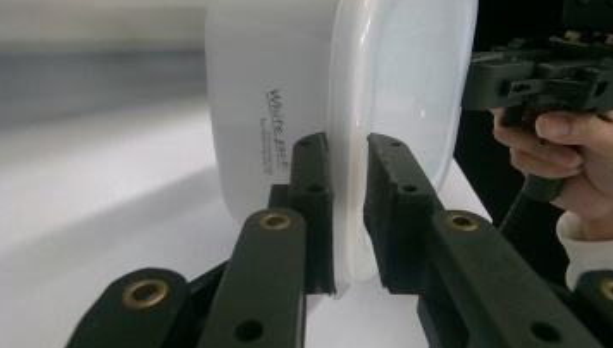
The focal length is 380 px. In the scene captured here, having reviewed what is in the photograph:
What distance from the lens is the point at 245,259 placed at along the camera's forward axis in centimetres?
6.6

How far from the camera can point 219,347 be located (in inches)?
1.95

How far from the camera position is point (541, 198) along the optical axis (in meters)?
0.266

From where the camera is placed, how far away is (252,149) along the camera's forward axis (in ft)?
0.530

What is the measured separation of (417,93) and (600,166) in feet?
0.514

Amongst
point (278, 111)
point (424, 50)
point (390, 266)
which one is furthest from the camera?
point (424, 50)

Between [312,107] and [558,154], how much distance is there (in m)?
0.193

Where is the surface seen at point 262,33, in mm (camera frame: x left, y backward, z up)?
(16, -138, 51)

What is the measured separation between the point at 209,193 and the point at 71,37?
117mm

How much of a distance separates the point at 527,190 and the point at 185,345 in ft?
0.916

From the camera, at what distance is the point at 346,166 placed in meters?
0.115

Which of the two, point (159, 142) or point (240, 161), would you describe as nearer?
point (240, 161)

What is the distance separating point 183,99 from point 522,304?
253mm

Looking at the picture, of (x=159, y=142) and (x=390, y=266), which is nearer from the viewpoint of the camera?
(x=390, y=266)

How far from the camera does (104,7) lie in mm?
236

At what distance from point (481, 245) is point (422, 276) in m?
0.021

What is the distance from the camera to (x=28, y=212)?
17.6 centimetres

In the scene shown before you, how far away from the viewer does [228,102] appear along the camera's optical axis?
0.521 feet

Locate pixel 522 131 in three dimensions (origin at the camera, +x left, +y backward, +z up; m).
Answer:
(-0.145, -0.243, 0.028)

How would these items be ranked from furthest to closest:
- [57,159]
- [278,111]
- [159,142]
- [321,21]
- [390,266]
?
[159,142]
[57,159]
[278,111]
[321,21]
[390,266]

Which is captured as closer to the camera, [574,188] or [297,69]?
[297,69]

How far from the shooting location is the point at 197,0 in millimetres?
297

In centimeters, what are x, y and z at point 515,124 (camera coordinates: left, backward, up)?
(-14.0, -24.4, 3.3)
